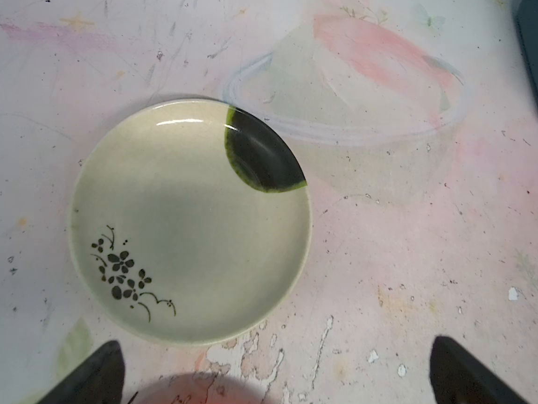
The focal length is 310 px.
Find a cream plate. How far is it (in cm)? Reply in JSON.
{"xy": [190, 208], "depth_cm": 22.0}
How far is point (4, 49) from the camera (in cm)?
22.5
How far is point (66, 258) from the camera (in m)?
0.192
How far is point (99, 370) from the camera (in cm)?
8.0
